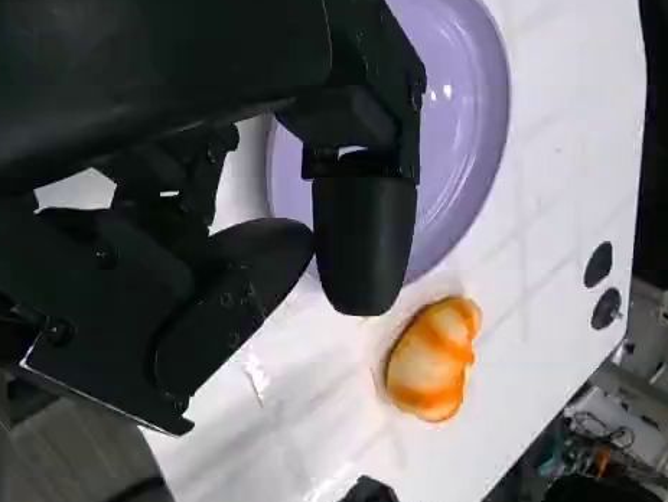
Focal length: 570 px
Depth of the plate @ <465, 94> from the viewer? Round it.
15 inches
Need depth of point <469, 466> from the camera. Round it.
24 inches
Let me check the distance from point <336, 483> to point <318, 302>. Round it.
7 inches
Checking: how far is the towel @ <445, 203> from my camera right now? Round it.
I don't see the towel anywhere in the frame.
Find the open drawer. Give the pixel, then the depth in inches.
No open drawer in view, so I can't say.
